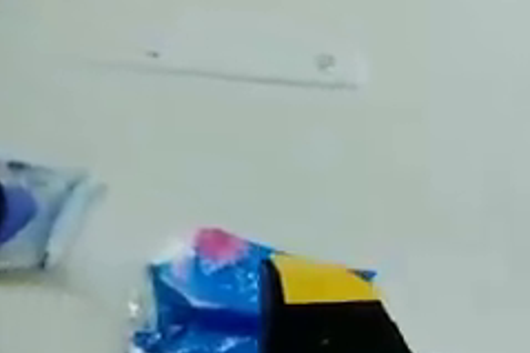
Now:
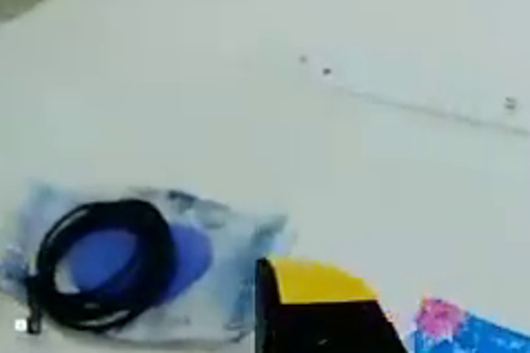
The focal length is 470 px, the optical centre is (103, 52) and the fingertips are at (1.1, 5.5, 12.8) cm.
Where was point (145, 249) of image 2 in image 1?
out of view
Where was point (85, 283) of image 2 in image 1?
out of view
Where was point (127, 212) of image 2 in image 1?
out of view
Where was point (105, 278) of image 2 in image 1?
out of view
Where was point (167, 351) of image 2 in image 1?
out of view
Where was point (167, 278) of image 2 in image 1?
out of view
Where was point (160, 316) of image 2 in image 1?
out of view
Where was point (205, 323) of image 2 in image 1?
[21, 257]
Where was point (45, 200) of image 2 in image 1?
out of view
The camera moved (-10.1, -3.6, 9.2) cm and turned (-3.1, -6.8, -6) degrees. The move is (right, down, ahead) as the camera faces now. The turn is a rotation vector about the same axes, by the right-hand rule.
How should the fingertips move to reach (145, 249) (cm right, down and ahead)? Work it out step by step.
Match in image 1: out of view, so can't triangulate
Depth ≈ 30.7 cm
Right of the camera ≈ 2.9 cm
Down from the camera ≈ 13.8 cm
Offset = (right, down, depth) - fingertips = (2.9, 13.8, 30.7) - (1.1, 5.5, 12.8) = (1.8, 8.3, 17.9) cm
Would closing now pinch that exact spot? no
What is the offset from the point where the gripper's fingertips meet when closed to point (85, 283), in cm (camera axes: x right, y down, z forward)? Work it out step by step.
Match in image 1: out of view, so can't triangulate
Depth ≈ 30.2 cm
Right of the camera ≈ -1.3 cm
Down from the camera ≈ 16.2 cm
Offset = (right, down, depth) - fingertips = (-1.3, 16.2, 30.2) - (1.1, 5.5, 12.8) = (-2.4, 10.7, 17.4) cm
Would closing now pinch that exact spot? no
